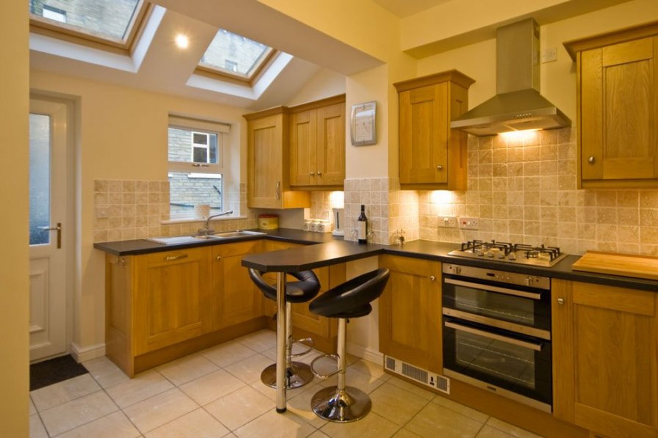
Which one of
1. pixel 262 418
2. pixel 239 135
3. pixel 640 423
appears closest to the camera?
pixel 640 423

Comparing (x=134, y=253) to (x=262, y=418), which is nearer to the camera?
(x=262, y=418)

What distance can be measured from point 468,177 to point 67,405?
3139 mm

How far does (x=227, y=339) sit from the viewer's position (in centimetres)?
334

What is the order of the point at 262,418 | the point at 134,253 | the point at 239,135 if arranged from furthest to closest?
the point at 239,135
the point at 134,253
the point at 262,418

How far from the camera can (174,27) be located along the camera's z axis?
2.78 meters

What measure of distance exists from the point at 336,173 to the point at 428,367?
176 cm

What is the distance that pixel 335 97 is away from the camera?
3.29 meters

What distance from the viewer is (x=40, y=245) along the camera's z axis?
2912 millimetres

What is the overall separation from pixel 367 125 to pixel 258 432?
2233 millimetres

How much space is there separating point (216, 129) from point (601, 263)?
3540mm

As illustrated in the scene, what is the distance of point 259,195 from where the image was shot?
399 cm

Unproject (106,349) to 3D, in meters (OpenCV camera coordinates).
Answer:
(-1.83, 1.07, 3.02)

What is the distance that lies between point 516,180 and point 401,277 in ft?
3.49

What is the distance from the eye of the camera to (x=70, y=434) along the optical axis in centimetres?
205

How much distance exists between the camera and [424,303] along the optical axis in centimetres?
246

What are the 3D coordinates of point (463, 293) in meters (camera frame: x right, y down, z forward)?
(0.84, 0.46, 2.29)

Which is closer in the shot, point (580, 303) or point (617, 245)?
point (580, 303)

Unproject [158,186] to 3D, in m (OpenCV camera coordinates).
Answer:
(-1.57, -0.30, 3.40)

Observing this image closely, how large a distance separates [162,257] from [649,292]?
294 cm

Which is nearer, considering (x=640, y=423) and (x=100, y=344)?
(x=640, y=423)

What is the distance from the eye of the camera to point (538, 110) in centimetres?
209

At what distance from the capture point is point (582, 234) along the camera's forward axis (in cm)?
236
